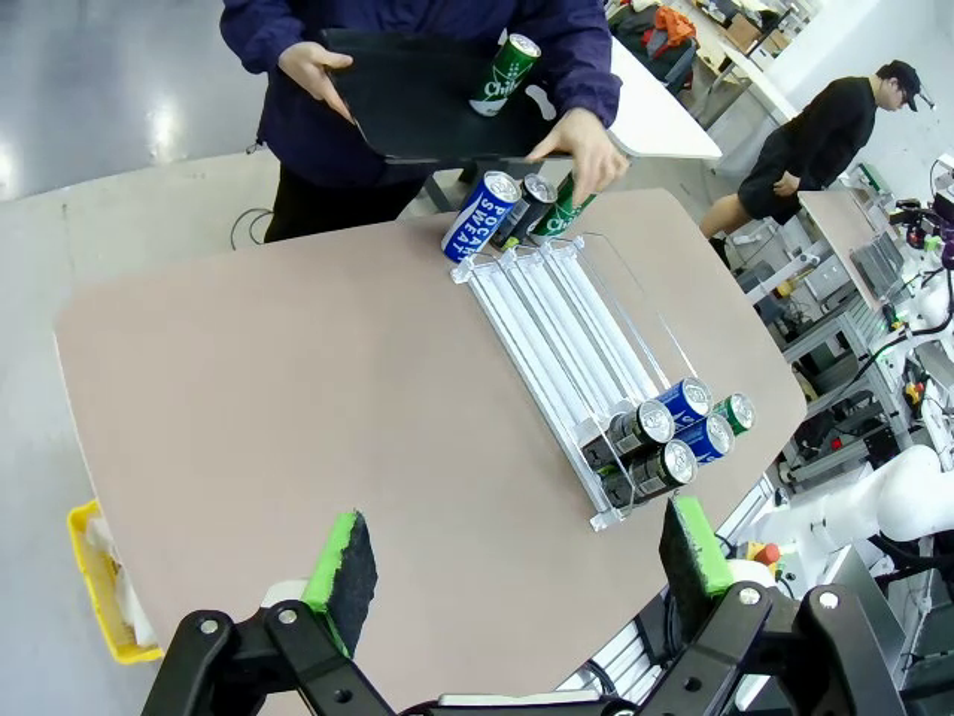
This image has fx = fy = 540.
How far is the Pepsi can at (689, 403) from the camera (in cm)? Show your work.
Actual span ≈ 5.1 cm
Endpoints: (675, 383), (700, 419)
Apparent span = sqrt((700 - 675)^2 + (419 - 383)^2) = 44 px
Depth = focal length * actual span / apparent span = 540 * 5.1 / 44 = 62.6 cm
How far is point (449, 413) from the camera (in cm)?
61.1
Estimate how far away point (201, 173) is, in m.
1.64
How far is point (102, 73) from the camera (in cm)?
160.8
